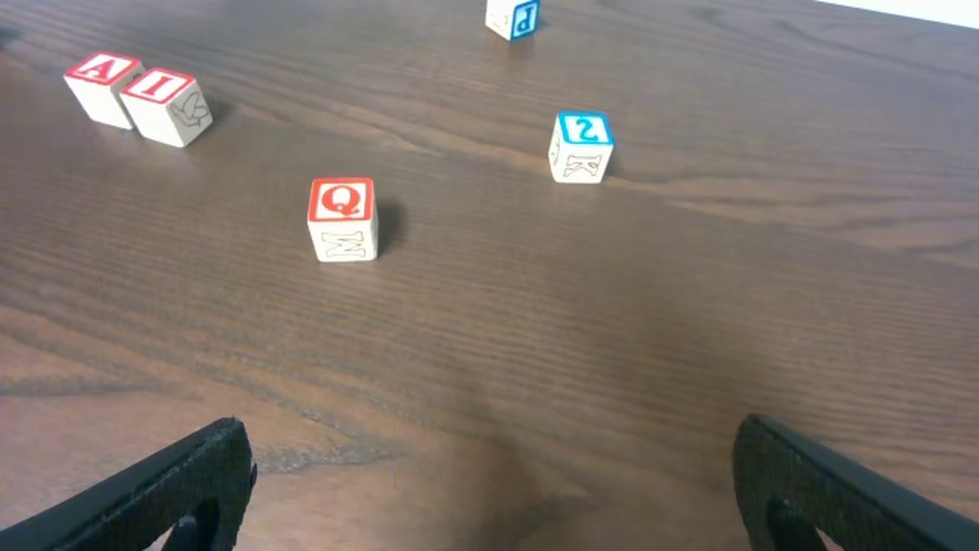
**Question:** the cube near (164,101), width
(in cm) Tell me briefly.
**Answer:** Just about 4.3 centimeters.

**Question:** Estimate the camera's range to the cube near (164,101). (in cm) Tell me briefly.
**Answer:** 27.6 centimeters or so.

